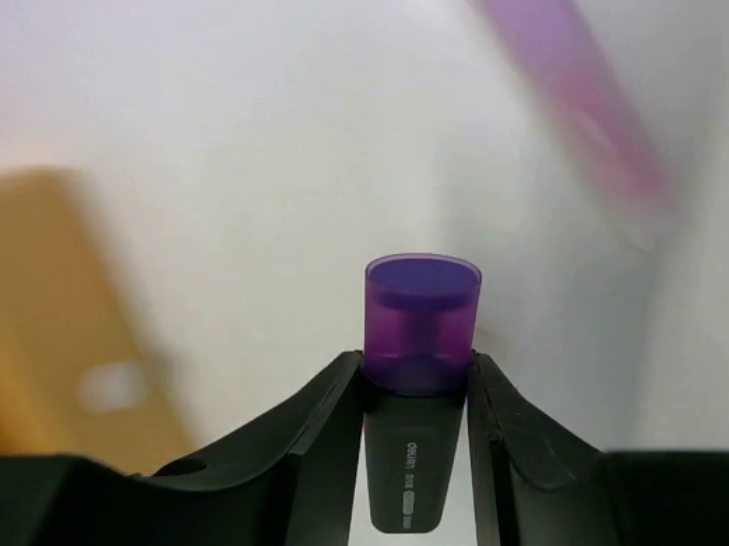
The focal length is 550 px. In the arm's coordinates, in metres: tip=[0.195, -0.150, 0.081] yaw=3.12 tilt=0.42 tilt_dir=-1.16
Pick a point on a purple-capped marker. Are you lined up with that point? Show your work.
Purple-capped marker: pixel (422, 312)
Where the gripper would land: (412, 366)
Gap right in the image ≈ 0.006 m
Gap up in the image ≈ 0.025 m
Image right, in the arm's axes = (cos(yaw), sin(yaw)) = (cos(3.12), sin(3.12)) = (-1.000, 0.022)
Image up, in the arm's axes = (-sin(yaw), cos(yaw)) = (-0.022, -1.000)
Move = gap right × image right + gap up × image up = 0.006 × (-1.000, 0.022) + 0.025 × (-0.022, -1.000) = (-0.007, -0.025) m
New position = tip + move = (0.195, -0.150) + (-0.007, -0.025) = (0.188, -0.175) m
Distance to move = √((-0.007)² + (-0.025)²) = 0.026 m
Lined up (within 0.02 m)? 0.026 ≥ 0.02, so no
